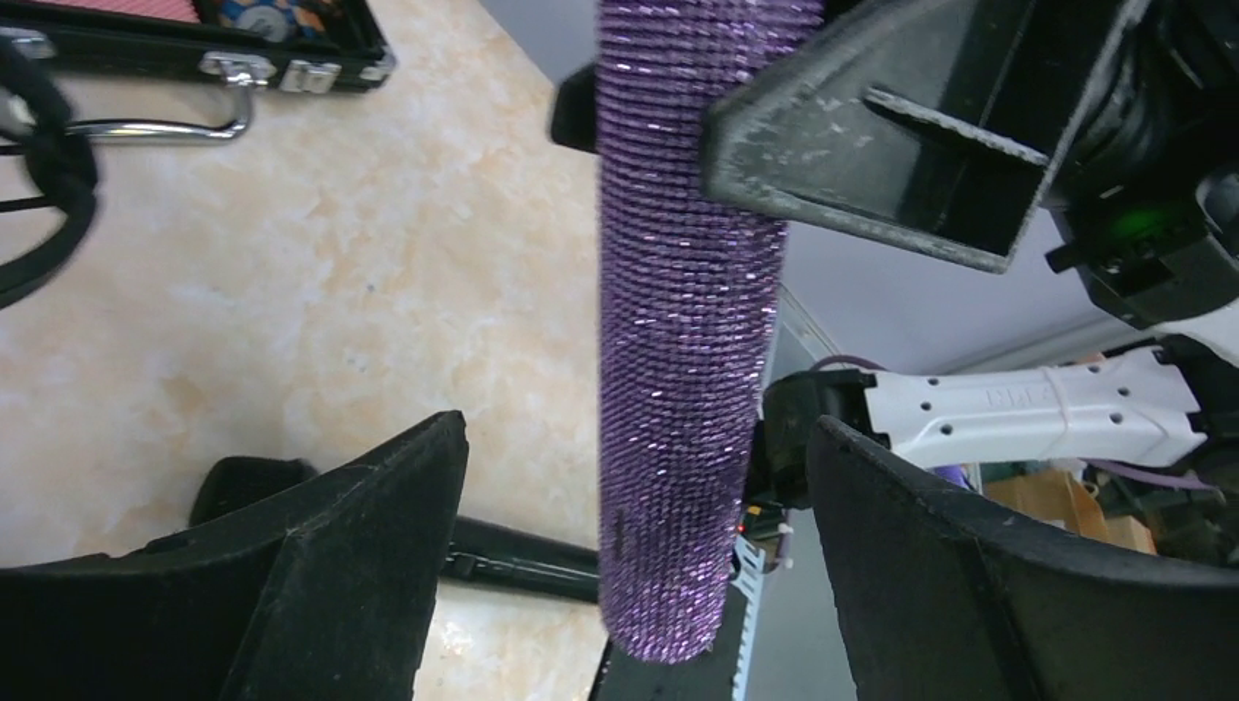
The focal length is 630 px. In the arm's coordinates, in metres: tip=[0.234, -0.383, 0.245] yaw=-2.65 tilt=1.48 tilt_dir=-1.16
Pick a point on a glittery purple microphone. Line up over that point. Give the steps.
Glittery purple microphone: pixel (690, 251)
Going straight down, the gripper lands at: (629, 432)
Gap right in the picture ≈ -0.022 m, after correcting for the viewing angle (in raw pixels, the point is right of the landing spot)
Gap up in the picture ≈ 0.015 m
Picture right, in the arm's axes = (cos(yaw), sin(yaw)) = (cos(-2.65), sin(-2.65)) = (-0.882, -0.472)
Picture up, in the arm's axes = (-sin(yaw), cos(yaw)) = (0.472, -0.882)
Move = gap right × picture right + gap up × picture up = -0.022 × (-0.882, -0.472) + 0.015 × (0.472, -0.882) = (0.026, -0.003) m
New position = tip + move = (0.234, -0.383) + (0.026, -0.003) = (0.260, -0.386) m
Distance to move = √(0.026² + (-0.003)²) = 0.026 m
Already lined up (within 0.02 m)? 0.026 ≥ 0.02, so no
